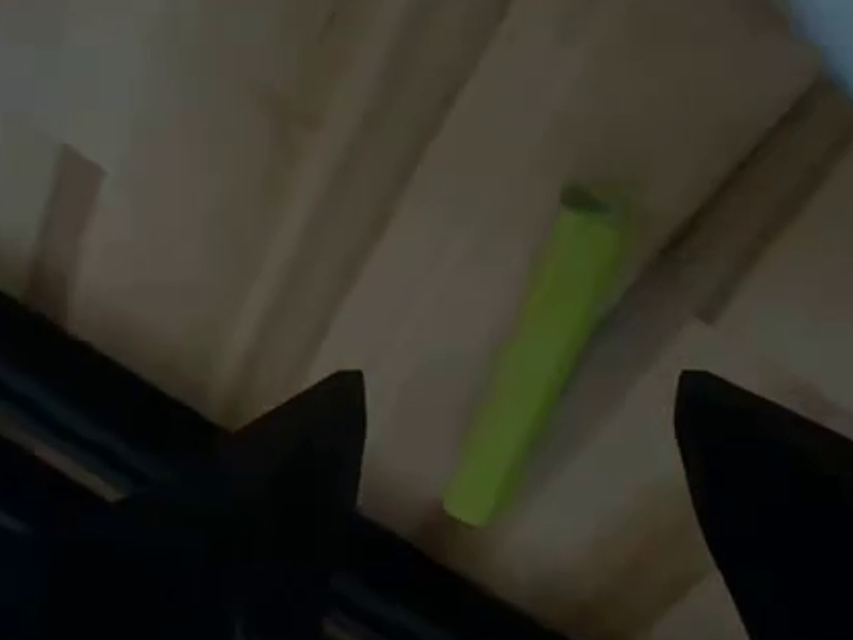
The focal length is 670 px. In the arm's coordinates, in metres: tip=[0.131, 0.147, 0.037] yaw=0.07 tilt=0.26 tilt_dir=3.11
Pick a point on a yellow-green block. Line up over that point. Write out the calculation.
Yellow-green block: pixel (538, 360)
Where the gripper would land: (552, 339)
Offset right in the image ~ -0.003 m
Offset up in the image ~ -0.005 m
Image right, in the arm's axes = (cos(yaw), sin(yaw)) = (cos(0.07), sin(0.07)) = (0.998, 0.070)
Image up, in the arm's axes = (-sin(yaw), cos(yaw)) = (-0.070, 0.998)
Move = offset right * image right + offset up * image up = -0.003 * (0.998, 0.070) + (-0.005) * (-0.070, 0.998) = (-0.003, -0.005) m
Target = tip + move = (0.131, 0.147) + (-0.003, -0.005) = (0.128, 0.142) m
Length of the move = sqrt((-0.003)**2 + (-0.005)**2) = 0.006 m
Already lined up (within 0.02 m)? 0.006 < 0.02, so yes
